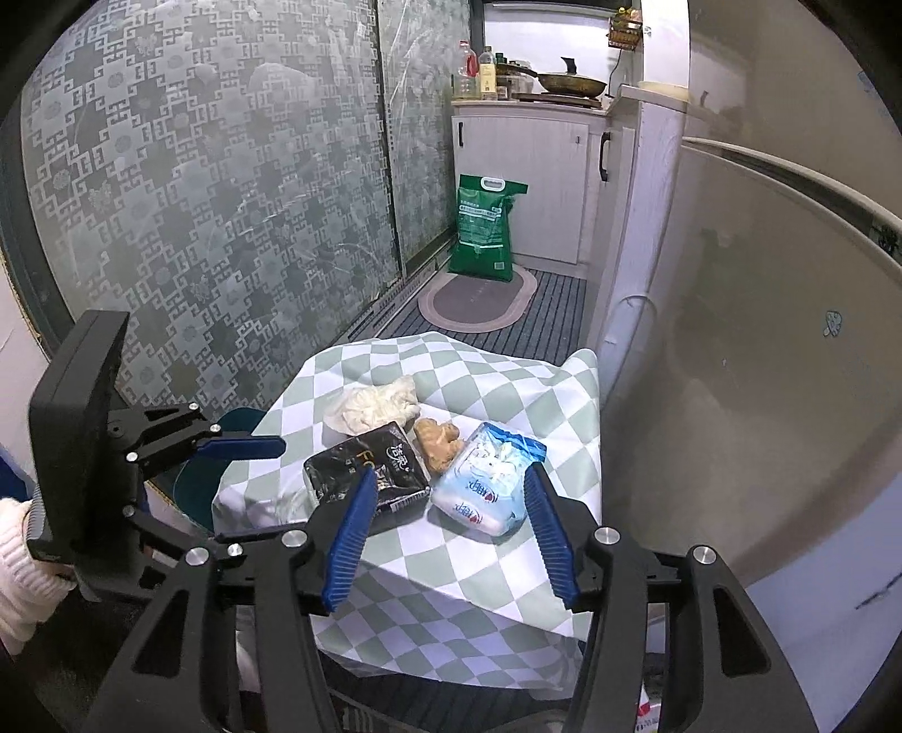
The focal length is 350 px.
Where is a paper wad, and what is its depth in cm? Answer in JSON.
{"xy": [375, 406], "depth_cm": 27.3}
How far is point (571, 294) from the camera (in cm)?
128.6
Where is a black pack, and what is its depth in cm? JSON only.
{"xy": [367, 471], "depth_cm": 11.4}
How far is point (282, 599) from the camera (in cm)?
5.3
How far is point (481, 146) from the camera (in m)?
1.140
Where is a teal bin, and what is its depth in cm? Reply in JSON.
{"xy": [195, 488], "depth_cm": 45.0}
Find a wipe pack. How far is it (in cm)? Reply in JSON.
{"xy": [488, 480], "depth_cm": 21.6}
